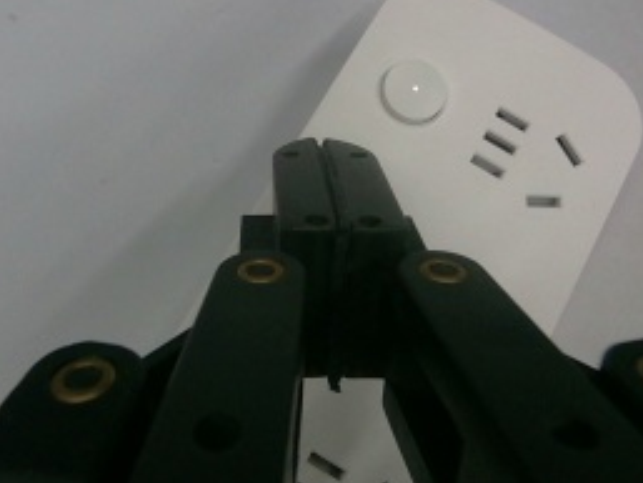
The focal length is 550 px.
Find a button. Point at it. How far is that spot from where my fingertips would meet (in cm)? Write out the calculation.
Where the fingertips would meet: pixel (307, 189), depth ~ 10.8 cm
Button: pixel (416, 88), depth ~ 12.3 cm
Ahead = object depth - fingertip depth = 12.3 - 10.8 = 1.5 cm
Right of the fingertips ~ 2.6 cm
Down from the fingertips ~ -2.4 cm
Straight-line distance = sqrt(ahead**2 + right**2 + down**2) = sqrt(1.5**2 + 2.6**2 + (-2.4)**2) = 3.8 cm
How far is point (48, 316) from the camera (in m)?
0.139
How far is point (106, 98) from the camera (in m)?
0.153
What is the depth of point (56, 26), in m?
0.157
